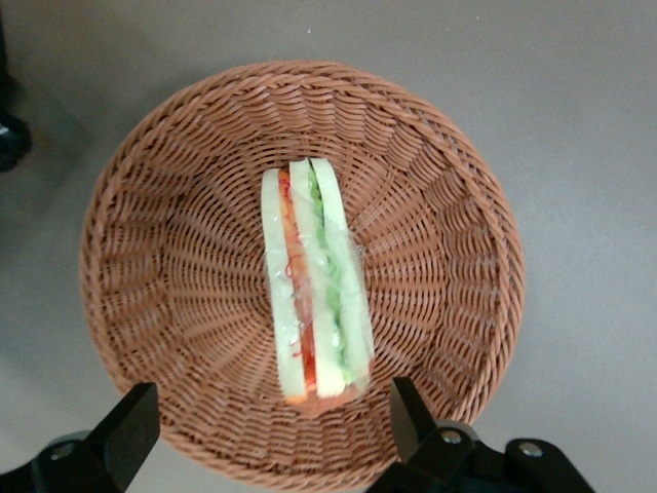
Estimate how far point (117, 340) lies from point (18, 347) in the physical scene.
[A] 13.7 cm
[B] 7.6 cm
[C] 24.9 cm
[A]
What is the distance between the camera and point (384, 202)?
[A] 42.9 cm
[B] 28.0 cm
[B]
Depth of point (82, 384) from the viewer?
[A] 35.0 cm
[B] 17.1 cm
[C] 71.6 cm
[A]
